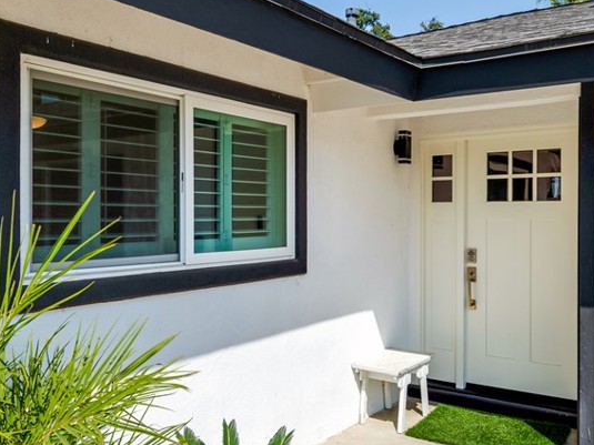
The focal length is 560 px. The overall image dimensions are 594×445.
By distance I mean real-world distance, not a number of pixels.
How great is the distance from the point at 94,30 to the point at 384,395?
404cm

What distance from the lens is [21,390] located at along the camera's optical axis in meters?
1.85

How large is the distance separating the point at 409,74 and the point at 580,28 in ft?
4.06

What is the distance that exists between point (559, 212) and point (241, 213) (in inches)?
122

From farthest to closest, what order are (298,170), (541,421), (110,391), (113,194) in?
(541,421) → (298,170) → (113,194) → (110,391)

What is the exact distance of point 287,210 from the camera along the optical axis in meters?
4.19

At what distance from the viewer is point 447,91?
165 inches

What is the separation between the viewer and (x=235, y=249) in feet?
12.5

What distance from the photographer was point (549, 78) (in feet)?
12.4

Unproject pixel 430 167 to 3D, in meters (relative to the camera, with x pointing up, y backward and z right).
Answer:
(0.57, -5.86, 1.35)

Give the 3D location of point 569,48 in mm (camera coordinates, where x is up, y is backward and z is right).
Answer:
(1105, -3675, 1712)

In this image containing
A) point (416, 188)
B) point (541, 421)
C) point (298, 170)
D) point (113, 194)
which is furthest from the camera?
point (416, 188)

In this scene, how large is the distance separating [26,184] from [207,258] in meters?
1.25

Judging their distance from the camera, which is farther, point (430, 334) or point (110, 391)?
point (430, 334)

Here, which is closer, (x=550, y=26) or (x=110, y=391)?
(x=110, y=391)

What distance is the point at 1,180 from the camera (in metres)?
2.40

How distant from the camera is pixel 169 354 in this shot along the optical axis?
3.15 meters

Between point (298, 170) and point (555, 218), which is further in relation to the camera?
point (555, 218)

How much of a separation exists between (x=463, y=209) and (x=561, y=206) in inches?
34.0

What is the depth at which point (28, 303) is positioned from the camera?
1.70m

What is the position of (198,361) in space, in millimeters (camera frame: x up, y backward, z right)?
(-828, -3316, -596)

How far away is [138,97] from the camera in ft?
10.1

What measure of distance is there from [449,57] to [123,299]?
110 inches
